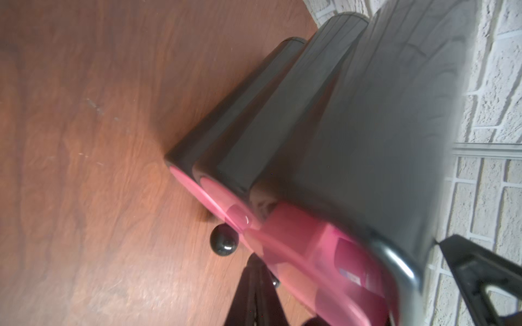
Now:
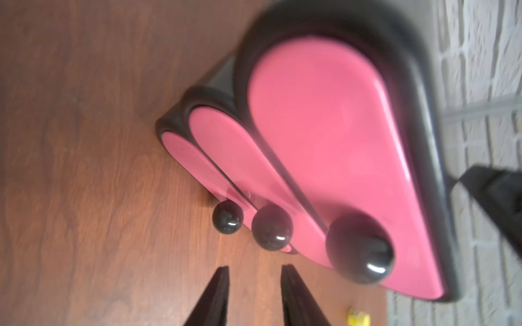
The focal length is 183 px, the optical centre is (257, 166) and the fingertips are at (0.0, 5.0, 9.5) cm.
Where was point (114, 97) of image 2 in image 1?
[132, 103]
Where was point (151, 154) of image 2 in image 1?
[161, 163]
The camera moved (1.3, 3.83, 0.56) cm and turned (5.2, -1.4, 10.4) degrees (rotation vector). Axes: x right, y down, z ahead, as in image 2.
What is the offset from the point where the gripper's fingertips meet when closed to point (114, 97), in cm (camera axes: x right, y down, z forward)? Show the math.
Same point in image 1: (132, 103)
Lens distortion: small
Without the rotation = (132, 103) rotated by (-5.2, 1.4, -10.4) degrees = (133, 144)
Parallax in y = 144 - 97 = 47 px
Pixels from centre = 144 - 166 = -22 px
Depth = (focal length × move down - pixels from centre × move ahead) / parallax = (183 × 3.83 - (-22) × 0.56) / 47 = (700.89 - (-12.32)) / 47 = 713.21 / 47 = 15.2 cm
Right of the camera ≈ -11.9 cm
Down from the camera ≈ -5.4 cm
Offset = (right, down, depth) - fingertips = (-11.9, -5.4, 15.2) - (0.0, 5.0, 9.5) = (-11.9, -10.4, 5.7) cm
Between the fingers? no
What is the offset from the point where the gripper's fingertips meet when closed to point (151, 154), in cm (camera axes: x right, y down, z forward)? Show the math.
Same point in image 1: (161, 163)
Lens distortion: small
Without the rotation = (161, 163) rotated by (-5.2, 1.4, -10.4) degrees = (168, 196)
Parallax in y = 196 - 154 = 42 px
Pixels from centre = 196 - 166 = 30 px
Depth = (focal length × move down - pixels from centre × move ahead) / parallax = (183 × 3.83 - 30 × 0.56) / 42 = (700.89 - 16.8) / 42 = 684.09 / 42 = 16.3 cm
Right of the camera = (x - centre x) × depth / focal length = (151 - 257) × 16.3 / 183 = -9.4 cm
Down from the camera = (y - centre y) × depth / focal length = (154 - 166) × 16.3 / 183 = -1.1 cm
Offset = (right, down, depth) - fingertips = (-9.4, -1.1, 16.3) - (0.0, 5.0, 9.5) = (-9.4, -6.1, 6.8) cm
Between the fingers? no
